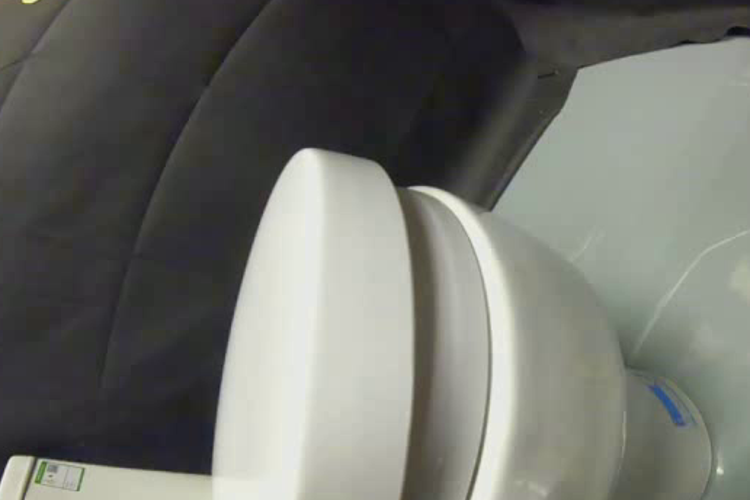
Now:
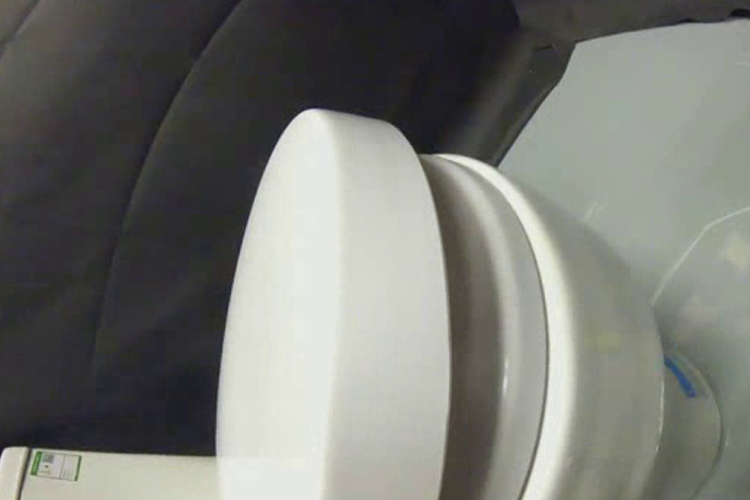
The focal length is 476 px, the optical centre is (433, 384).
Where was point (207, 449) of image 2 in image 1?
[203, 468]
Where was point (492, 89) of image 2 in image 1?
[495, 118]
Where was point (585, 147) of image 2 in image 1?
[584, 175]
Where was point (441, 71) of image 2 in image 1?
[445, 101]
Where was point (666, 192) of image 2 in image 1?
[661, 219]
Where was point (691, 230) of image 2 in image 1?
[685, 257]
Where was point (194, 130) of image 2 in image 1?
[204, 156]
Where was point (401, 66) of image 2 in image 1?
[406, 95]
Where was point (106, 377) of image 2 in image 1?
[115, 394]
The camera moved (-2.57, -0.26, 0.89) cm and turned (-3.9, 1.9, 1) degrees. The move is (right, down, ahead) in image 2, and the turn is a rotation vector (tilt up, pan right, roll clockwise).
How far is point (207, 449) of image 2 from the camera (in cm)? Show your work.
Same point in image 1: (203, 468)
Lens distortion: too large to triangulate
Depth by eye ~ 103.6 cm
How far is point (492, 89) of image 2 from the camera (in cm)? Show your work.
Same point in image 1: (495, 118)
Lens distortion: too large to triangulate
Depth by eye ~ 74.1 cm
